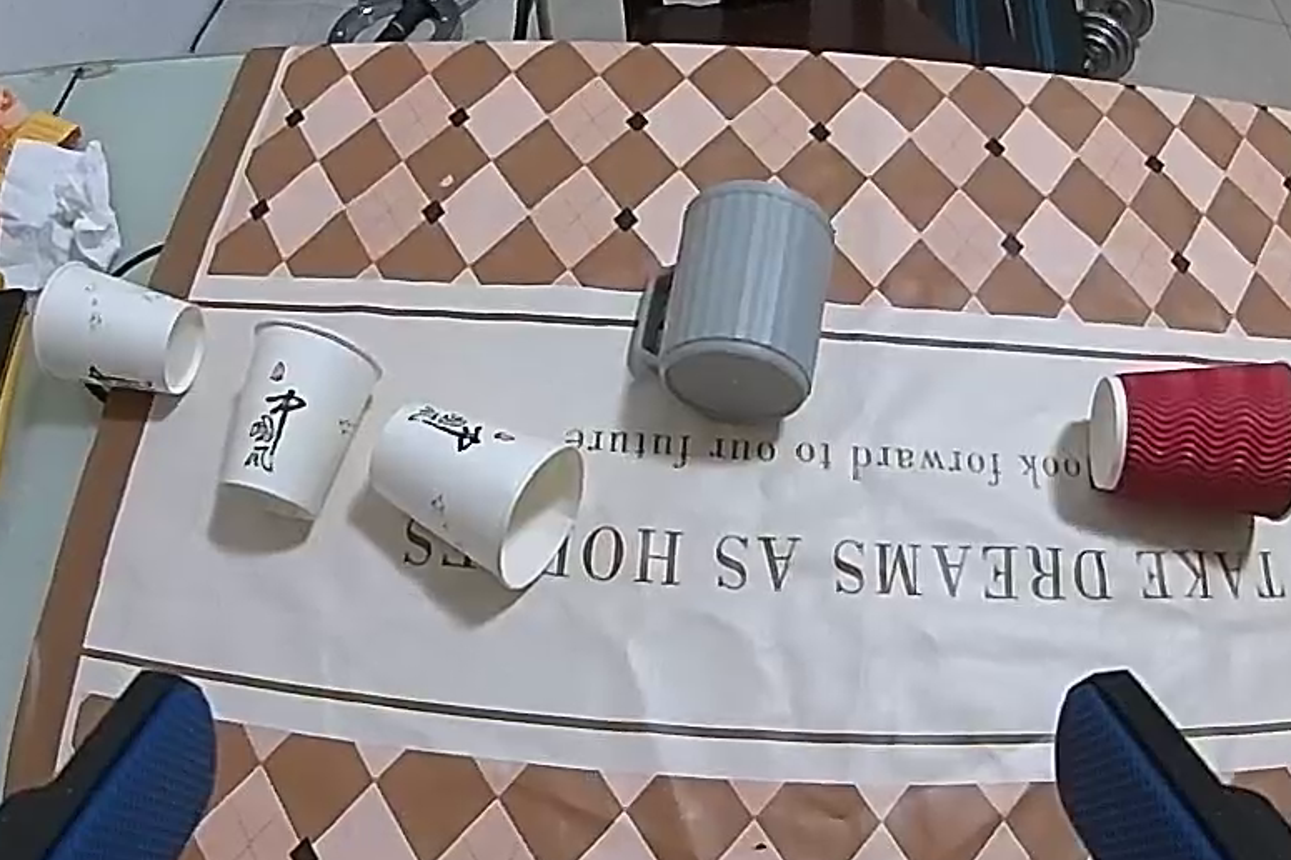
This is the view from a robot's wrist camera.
Prompt: How broad is the white paper cup at (477, 485) in meters? Round it.
Response: 0.06 meters.

Prompt: what length is the white paper cup at (477, 485)
Measure in meters. Round it.
Response: 0.10 meters.

Prompt: what depth is the grey cup at (727, 327) at
Measure in meters. Round it.
Response: 0.47 meters.

Prompt: How much distance lies between the white paper cup at (477, 485) and the grey cup at (727, 327), point to point in meters? Round it.
Response: 0.14 meters.

Prompt: Let me know the depth of the red ribbed paper cup at (1218, 440). Measure in meters. Round it.
Response: 0.44 meters.

